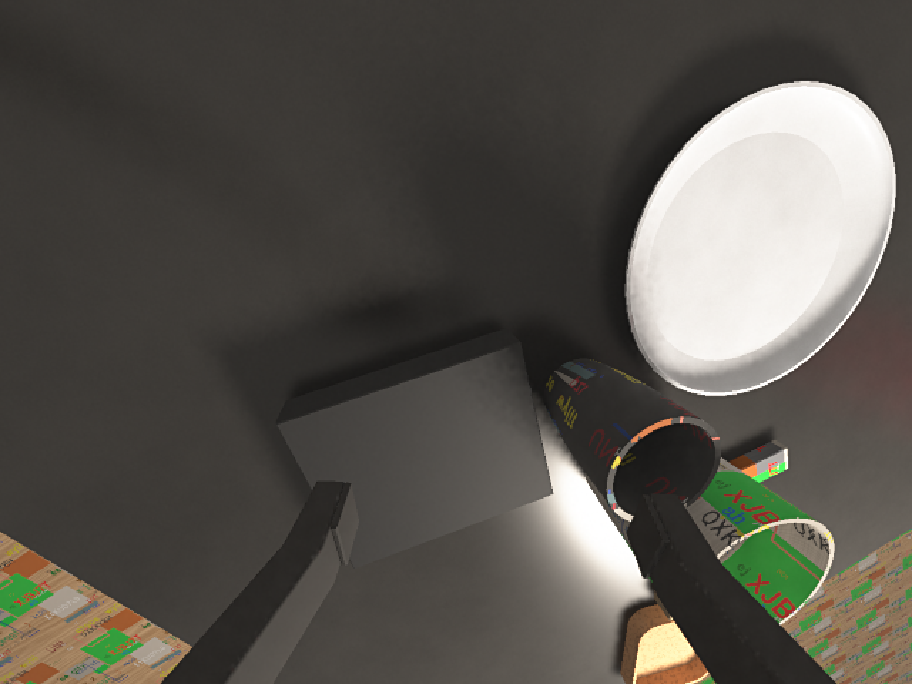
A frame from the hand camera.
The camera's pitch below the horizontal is 67°.
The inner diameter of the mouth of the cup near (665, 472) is 5.1 cm.
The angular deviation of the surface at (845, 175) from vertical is 75°.
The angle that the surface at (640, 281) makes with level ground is 18°.
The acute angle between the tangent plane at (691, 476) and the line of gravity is 0°.
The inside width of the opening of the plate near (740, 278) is 17.5 cm.
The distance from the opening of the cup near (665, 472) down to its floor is 7.5 cm.
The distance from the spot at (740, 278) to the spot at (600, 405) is 14.0 cm.
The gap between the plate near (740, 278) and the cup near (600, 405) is 1.8 cm.
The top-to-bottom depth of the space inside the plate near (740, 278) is 1.1 cm.
